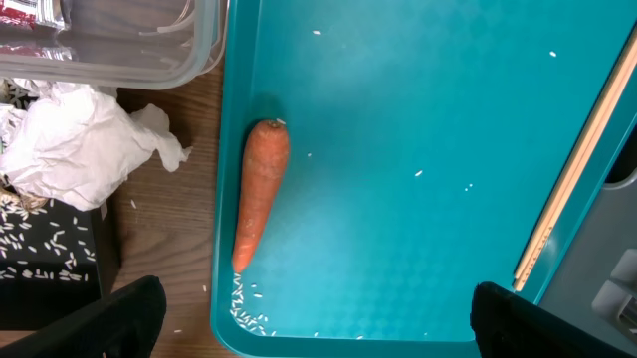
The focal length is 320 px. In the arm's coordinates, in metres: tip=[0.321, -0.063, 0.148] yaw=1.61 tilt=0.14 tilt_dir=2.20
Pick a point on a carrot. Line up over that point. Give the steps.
Carrot: at (266, 153)
Spot straight below the gripper: (293, 148)
Error right in the image ≈ -0.018 m
Error up in the image ≈ 0.005 m
Image right, in the arm's axes = (cos(yaw), sin(yaw)) = (cos(1.61), sin(1.61)) = (-0.039, 0.999)
Image up, in the arm's axes = (-sin(yaw), cos(yaw)) = (-0.999, -0.039)
Move = error right * image right + error up * image up = -0.018 * (-0.039, 0.999) + 0.005 * (-0.999, -0.039) = (-0.004, -0.018) m
New position = tip + move = (0.321, -0.063) + (-0.004, -0.018) = (0.317, -0.081) m
Distance to move = sqrt((-0.004)^2 + (-0.018)^2) = 0.018 m
Lined up before moving (within 0.02 m)? 0.018 < 0.02, so yes
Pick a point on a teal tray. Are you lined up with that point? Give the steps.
Teal tray: at (441, 88)
Spot straight below the gripper: (293, 148)
Error right in the image ≈ 0.107 m
Error up in the image ≈ 0.043 m
Image right, in the arm's axes = (cos(yaw), sin(yaw)) = (cos(1.61), sin(1.61)) = (-0.039, 0.999)
Image up, in the arm's axes = (-sin(yaw), cos(yaw)) = (-0.999, -0.039)
Move = error right * image right + error up * image up = 0.107 * (-0.039, 0.999) + 0.043 * (-0.999, -0.039) = (-0.047, 0.105) m
New position = tip + move = (0.321, -0.063) + (-0.047, 0.105) = (0.274, 0.042) m
Distance to move = sqrt((-0.047)^2 + 0.105^2) = 0.115 m
Lined up (within 0.02 m)? 0.115 >= 0.02, so no
